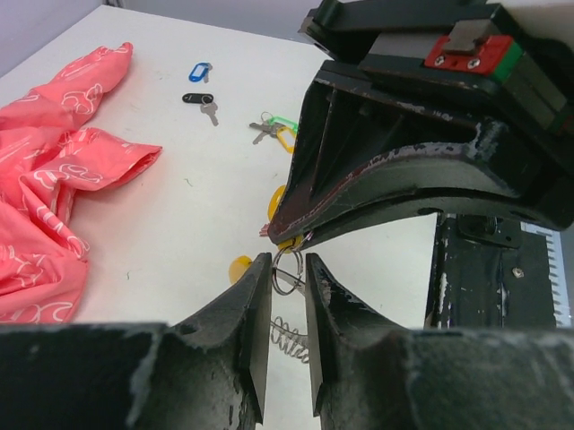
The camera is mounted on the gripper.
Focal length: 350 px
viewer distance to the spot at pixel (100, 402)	29 mm
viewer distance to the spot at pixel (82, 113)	479 mm
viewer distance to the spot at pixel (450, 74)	72 mm
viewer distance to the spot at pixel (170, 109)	521 mm
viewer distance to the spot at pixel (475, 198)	99 mm
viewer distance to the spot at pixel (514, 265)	378 mm
